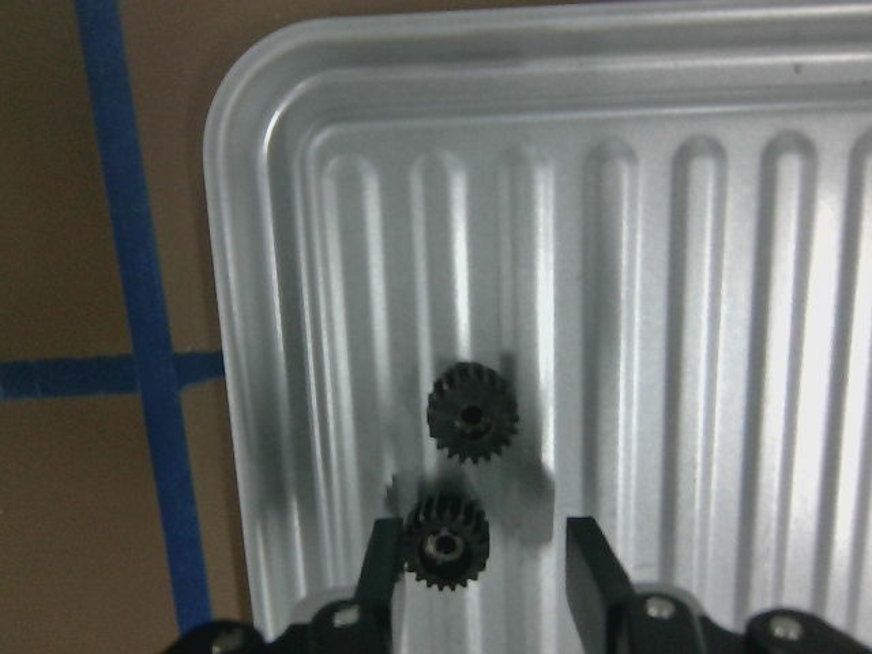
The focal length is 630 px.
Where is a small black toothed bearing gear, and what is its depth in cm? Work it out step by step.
Position in the image: (446, 538)
Endpoints: (446, 495), (446, 586)
Span in the image = 586 − 495 = 91 px
Real span ≈ 2.1 cm
Distance from the camera = focal length × real span ÷ span in the image = 630 × 2.1 ÷ 91 = 14.5 cm
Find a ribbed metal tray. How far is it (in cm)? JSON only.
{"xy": [606, 203], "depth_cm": 14.8}
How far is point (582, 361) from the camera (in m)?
0.155
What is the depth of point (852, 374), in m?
0.155
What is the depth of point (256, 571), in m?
0.165
